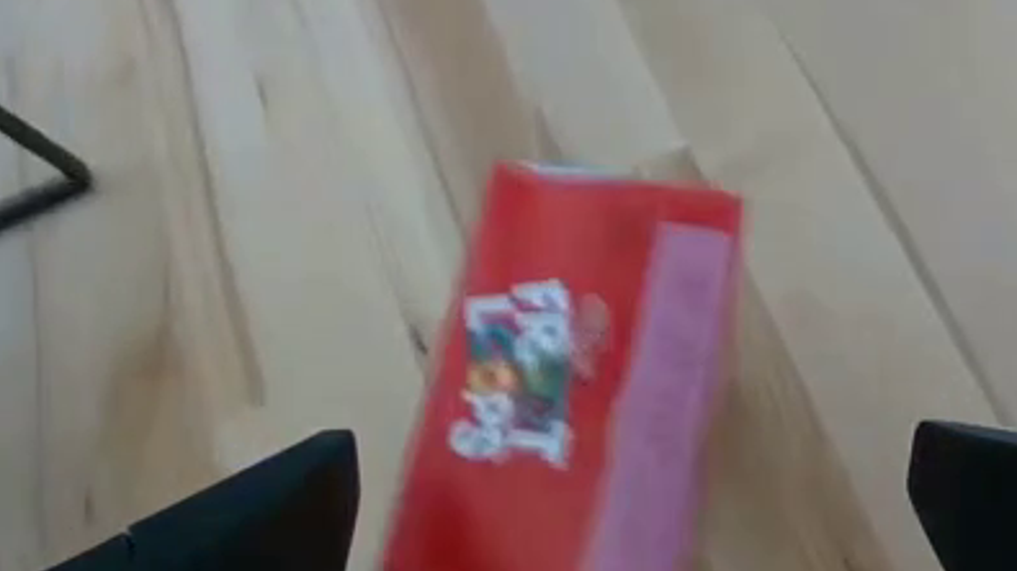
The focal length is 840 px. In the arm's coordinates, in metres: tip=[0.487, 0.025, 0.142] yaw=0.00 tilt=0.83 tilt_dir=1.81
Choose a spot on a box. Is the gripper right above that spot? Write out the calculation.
Box: pixel (567, 430)
Spot straight below the gripper: (647, 487)
Offset right in the image: about -0.011 m
Offset up in the image: about 0.008 m
Image right, in the arm's axes = (cos(yaw), sin(yaw)) = (cos(0.00), sin(0.00)) = (1.000, 0.000)
Image up, in the arm's axes = (-sin(yaw), cos(yaw)) = (0.000, 1.000)
Move = offset right * image right + offset up * image up = -0.011 * (1.000, 0.000) + 0.008 * (0.000, 1.000) = (-0.011, 0.008) m
Goal = tip + move = (0.487, 0.025) + (-0.011, 0.008) = (0.476, 0.033) m
Distance to move = sqrt((-0.011)^2 + 0.008^2) = 0.014 m
Lined up (within 0.02 m)? 0.014 < 0.02, so yes
